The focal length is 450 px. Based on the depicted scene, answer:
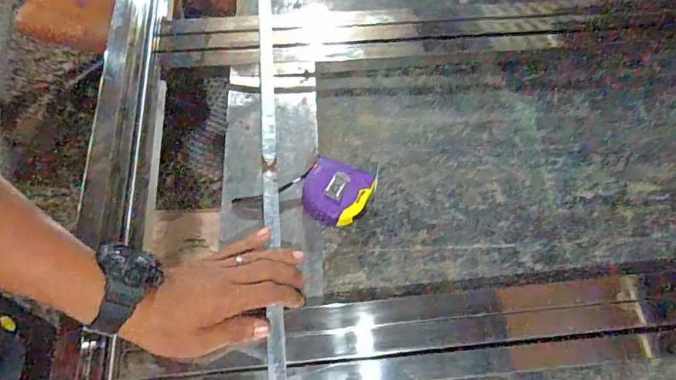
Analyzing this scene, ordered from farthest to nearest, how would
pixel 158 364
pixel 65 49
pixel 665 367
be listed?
pixel 65 49 → pixel 665 367 → pixel 158 364

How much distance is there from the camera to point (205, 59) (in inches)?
23.05

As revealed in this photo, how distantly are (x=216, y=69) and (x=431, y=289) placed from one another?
383mm

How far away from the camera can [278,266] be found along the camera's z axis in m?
0.43

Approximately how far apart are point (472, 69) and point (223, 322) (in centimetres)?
44.5

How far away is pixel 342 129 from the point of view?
0.56m

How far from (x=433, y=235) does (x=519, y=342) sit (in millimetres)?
138

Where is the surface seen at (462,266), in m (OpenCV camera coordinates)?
(0.135, 0.084, 0.494)

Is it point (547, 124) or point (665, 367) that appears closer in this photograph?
point (665, 367)

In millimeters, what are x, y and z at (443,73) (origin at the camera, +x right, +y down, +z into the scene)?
(141, -155, 605)

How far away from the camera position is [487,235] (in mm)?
513

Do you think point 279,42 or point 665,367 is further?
point 279,42

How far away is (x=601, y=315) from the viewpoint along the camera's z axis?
44.5cm

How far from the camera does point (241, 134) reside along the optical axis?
0.56 meters

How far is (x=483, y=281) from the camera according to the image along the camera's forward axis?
0.48 meters

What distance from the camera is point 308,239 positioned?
0.50 metres

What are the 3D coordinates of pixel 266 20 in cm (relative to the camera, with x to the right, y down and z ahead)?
(-9.4, -22.3, 59.7)

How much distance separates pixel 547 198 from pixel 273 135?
0.33m

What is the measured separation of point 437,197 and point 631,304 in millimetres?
220

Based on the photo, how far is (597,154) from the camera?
56.8 cm

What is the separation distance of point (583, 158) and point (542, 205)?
93 mm

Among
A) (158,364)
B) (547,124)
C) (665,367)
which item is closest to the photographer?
(158,364)

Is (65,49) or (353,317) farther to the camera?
(65,49)
